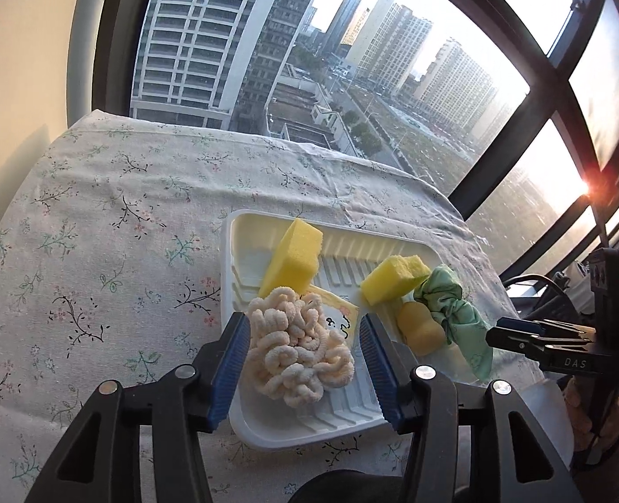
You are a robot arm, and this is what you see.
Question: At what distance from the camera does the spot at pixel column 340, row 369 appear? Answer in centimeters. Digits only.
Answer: 14.8

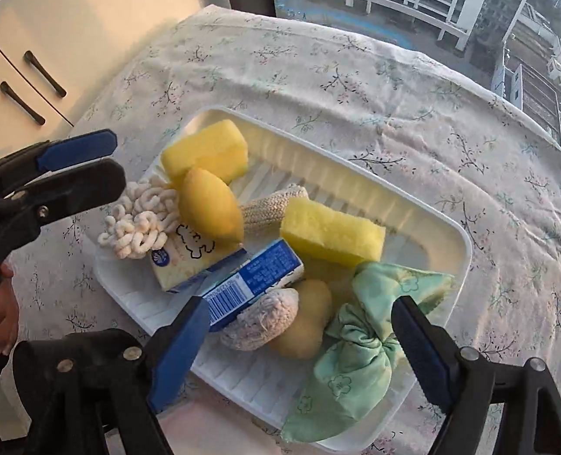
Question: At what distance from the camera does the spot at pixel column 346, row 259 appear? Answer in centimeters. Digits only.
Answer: 16.3

